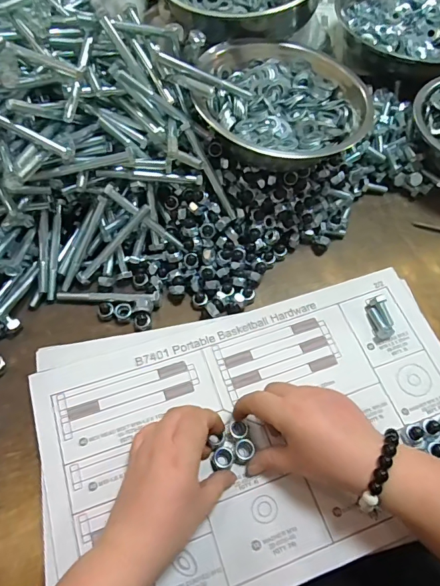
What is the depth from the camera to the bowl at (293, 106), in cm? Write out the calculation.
Edge pixels: (194, 107), (374, 107)
Physical size across the view ~ 19.0 cm
Size in the image = 374 - 194 = 180 px
Focal length ~ 420 px
Distance = focal length * physical size / size in the image = 420 * 19.0 / 180 = 44.3 cm
